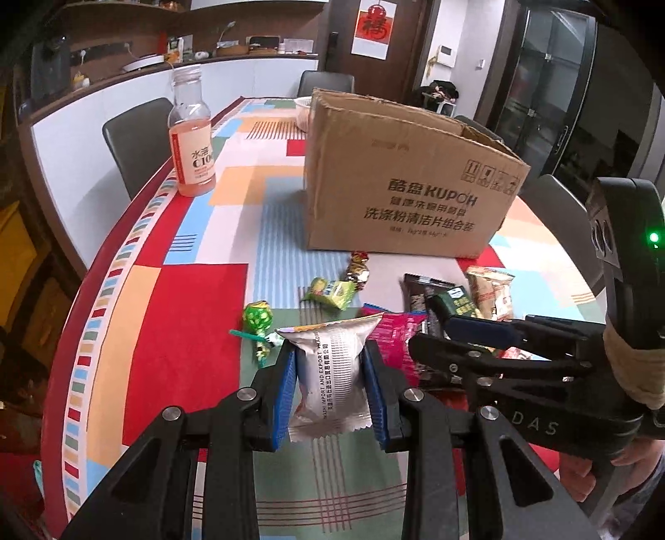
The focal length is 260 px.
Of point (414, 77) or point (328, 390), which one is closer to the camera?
point (328, 390)

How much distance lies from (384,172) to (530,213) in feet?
1.81

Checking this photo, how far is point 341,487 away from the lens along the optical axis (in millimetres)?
133

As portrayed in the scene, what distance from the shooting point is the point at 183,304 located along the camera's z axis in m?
0.21

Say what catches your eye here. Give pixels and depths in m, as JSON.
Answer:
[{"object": "silver snack pouch", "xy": [331, 374], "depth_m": 0.105}, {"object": "cardboard box", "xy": [407, 187], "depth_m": 0.216}, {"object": "desk", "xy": [183, 328], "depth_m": 0.194}]

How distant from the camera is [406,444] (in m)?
0.07

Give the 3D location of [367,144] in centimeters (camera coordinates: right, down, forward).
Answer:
(3.1, -11.1, 18.3)

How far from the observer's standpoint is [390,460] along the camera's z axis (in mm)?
149

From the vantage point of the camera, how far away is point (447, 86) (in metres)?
1.59

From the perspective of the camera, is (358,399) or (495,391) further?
(358,399)

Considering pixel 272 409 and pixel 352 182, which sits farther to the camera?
pixel 352 182

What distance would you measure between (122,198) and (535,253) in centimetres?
134.2

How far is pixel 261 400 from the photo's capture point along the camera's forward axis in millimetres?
76

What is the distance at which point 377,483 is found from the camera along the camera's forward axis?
13.6 centimetres

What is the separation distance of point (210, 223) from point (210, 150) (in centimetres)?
11.6

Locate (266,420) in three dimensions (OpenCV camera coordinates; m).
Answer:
(-0.019, 0.043, 0.069)

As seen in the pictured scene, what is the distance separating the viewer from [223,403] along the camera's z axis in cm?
7.0

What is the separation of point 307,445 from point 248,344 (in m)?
0.09
